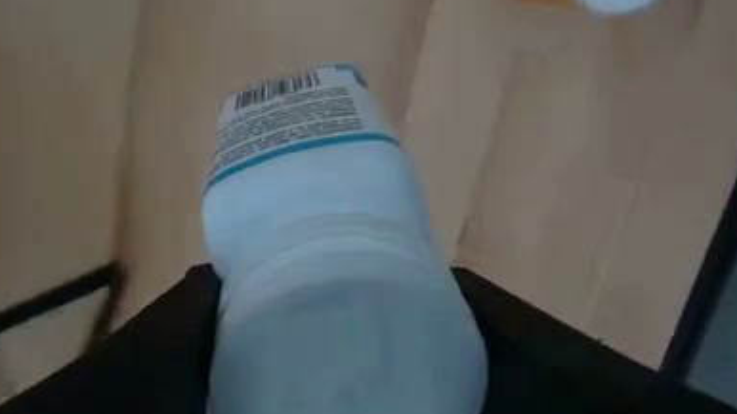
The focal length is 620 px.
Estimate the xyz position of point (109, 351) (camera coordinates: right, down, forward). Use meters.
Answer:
(-0.030, 0.017, 0.069)

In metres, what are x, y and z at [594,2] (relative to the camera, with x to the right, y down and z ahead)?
(0.089, -0.082, 0.259)

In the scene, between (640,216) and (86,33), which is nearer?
(86,33)

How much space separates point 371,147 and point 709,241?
35.0cm

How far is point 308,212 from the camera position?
9.7 cm

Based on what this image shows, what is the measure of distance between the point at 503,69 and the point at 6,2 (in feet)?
0.808

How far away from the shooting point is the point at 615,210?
14.71 inches

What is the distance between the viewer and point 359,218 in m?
0.095

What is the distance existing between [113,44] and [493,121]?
19.8cm

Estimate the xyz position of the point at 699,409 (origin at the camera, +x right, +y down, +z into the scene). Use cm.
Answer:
(3.3, 2.0, 6.7)

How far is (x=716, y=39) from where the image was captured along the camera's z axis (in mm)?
353

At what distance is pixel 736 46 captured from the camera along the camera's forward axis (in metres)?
0.357

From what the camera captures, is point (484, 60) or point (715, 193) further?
point (715, 193)

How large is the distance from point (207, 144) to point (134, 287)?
0.089 metres

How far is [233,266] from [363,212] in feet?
0.072

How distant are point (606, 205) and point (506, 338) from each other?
31.1cm

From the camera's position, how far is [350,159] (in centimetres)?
10.5

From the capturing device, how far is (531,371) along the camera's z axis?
7.8 cm

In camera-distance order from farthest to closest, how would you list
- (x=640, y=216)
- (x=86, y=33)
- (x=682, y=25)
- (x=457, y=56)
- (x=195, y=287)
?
(x=640, y=216) → (x=682, y=25) → (x=457, y=56) → (x=86, y=33) → (x=195, y=287)

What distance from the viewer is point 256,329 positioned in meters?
0.081

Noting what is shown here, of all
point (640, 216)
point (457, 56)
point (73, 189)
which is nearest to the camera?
point (73, 189)

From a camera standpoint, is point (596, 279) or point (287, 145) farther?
point (596, 279)

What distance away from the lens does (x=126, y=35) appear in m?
0.282
